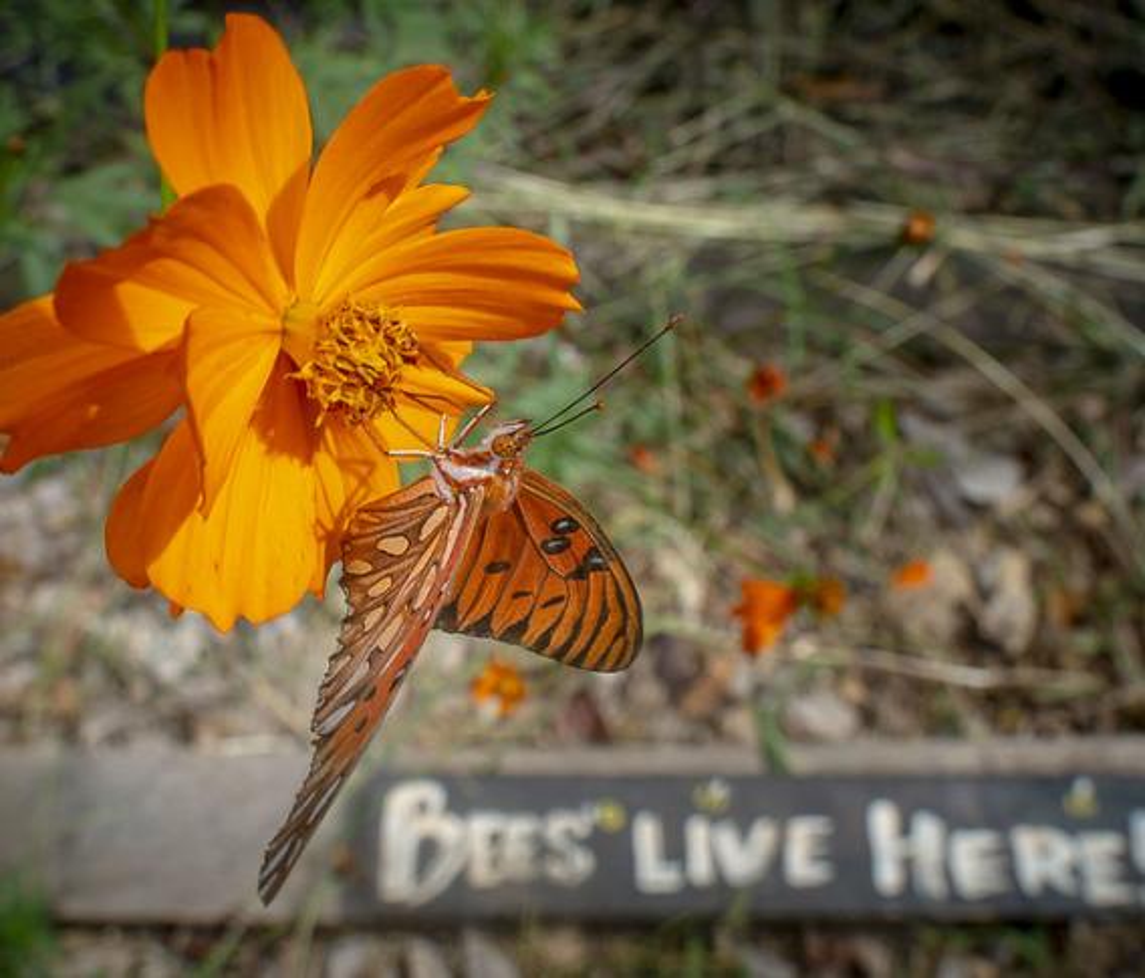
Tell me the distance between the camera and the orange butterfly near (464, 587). Roughly 0.157 m.
